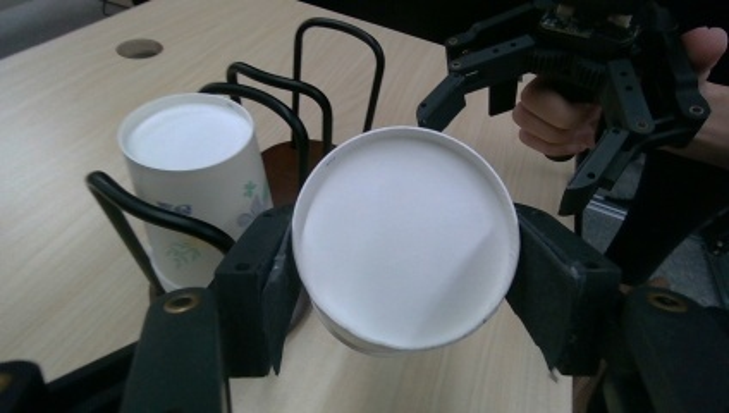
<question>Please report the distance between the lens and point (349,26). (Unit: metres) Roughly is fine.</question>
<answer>0.26 metres</answer>
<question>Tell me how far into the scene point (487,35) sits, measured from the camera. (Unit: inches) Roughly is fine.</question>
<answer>8 inches</answer>
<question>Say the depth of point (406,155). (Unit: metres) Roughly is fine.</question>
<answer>0.09 metres</answer>
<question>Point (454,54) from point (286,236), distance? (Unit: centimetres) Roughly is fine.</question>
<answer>18 centimetres</answer>
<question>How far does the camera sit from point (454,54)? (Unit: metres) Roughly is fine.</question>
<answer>0.22 metres</answer>
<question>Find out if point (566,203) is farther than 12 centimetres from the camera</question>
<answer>Yes</answer>
